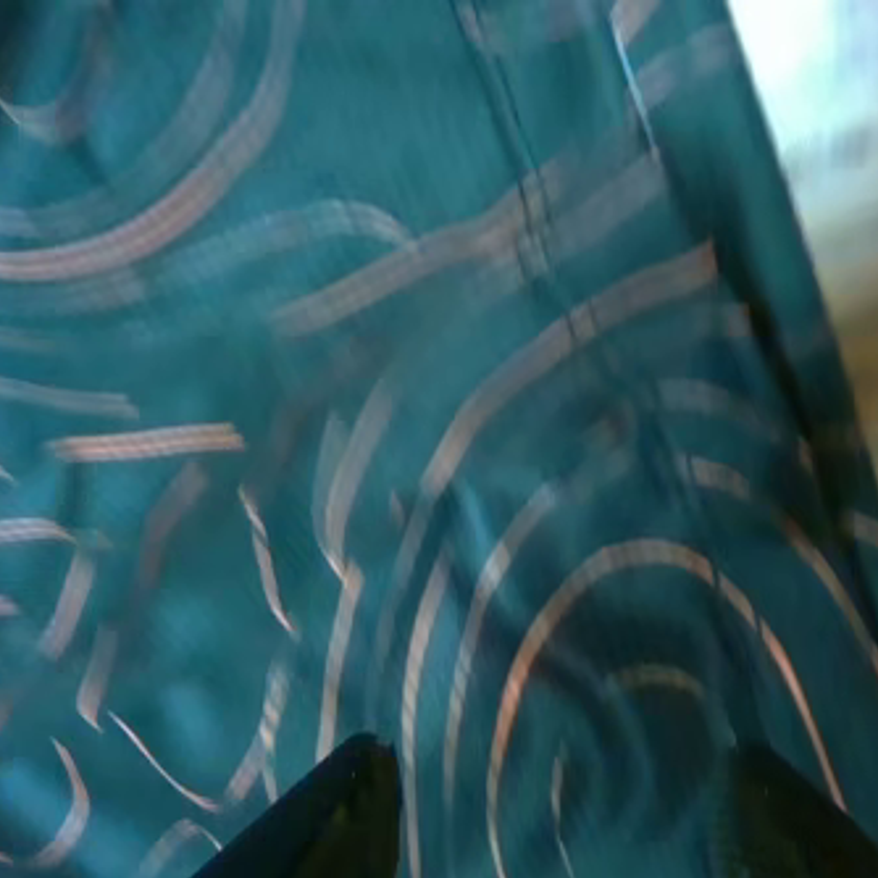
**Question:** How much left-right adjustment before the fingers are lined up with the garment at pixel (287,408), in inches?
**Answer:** Left by 1.7 in.

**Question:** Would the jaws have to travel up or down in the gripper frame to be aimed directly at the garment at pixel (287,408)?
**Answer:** Up.

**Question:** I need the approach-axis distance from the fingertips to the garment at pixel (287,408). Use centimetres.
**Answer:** 6.0 cm.

